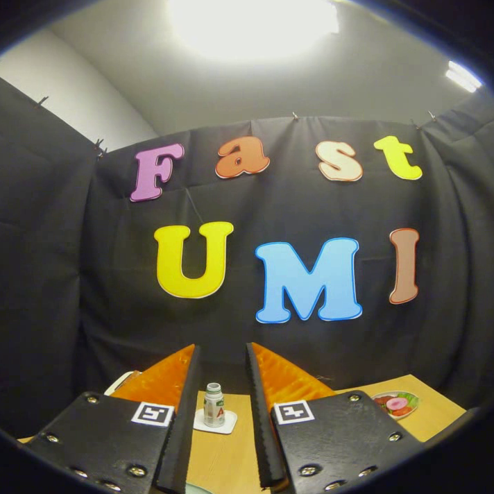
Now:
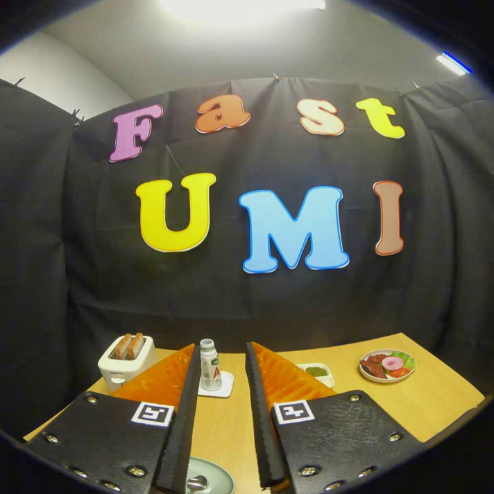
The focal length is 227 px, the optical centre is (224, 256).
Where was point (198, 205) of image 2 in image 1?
[214, 254]
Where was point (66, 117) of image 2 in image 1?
[90, 146]
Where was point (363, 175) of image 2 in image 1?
[380, 223]
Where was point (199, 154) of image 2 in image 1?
[218, 200]
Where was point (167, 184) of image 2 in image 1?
[185, 230]
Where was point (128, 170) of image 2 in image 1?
[148, 210]
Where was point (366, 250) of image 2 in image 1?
[380, 299]
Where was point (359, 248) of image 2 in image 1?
[373, 297]
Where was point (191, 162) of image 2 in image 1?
[209, 209]
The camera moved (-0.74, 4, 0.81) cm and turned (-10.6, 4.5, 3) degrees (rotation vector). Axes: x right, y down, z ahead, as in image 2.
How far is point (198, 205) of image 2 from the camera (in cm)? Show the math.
In image 1: (214, 254)
Lens distortion: too large to triangulate
Depth by eye ≈ 69.1 cm
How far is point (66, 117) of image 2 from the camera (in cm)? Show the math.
In image 1: (90, 146)
Lens distortion: too large to triangulate
Depth by eye ≈ 67.6 cm
